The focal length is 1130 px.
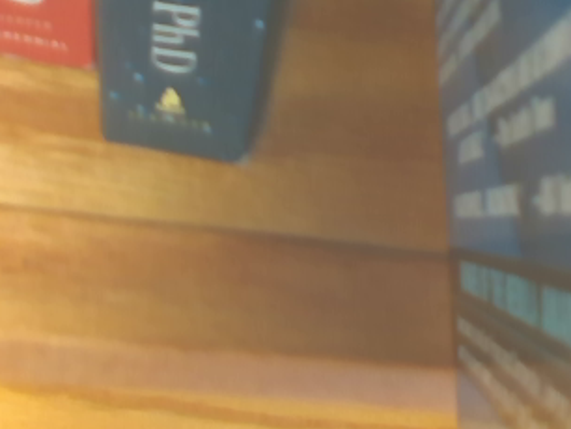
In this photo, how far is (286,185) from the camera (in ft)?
0.544

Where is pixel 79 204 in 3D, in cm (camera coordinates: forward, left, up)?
(15.6, 2.8, 0.1)

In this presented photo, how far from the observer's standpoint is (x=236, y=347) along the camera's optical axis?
15.3 cm

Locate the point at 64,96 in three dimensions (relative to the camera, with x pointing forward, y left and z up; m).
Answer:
(0.162, 0.032, 0.017)

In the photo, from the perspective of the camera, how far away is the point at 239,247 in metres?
0.160

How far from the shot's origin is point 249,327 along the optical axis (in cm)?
15.5

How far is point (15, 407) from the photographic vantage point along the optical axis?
1.514ft

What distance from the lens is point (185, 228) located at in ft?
0.521

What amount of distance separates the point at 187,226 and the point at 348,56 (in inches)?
1.59

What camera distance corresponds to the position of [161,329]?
15.2 centimetres

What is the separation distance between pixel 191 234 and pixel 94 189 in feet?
0.049

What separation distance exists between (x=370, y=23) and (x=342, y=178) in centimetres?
2.9

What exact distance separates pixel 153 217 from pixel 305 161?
25 mm

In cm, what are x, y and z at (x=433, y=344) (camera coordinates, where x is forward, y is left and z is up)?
(16.1, -2.1, -1.8)

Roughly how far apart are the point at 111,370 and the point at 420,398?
0.148 ft

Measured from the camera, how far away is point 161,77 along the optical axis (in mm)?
147

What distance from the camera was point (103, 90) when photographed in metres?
0.151
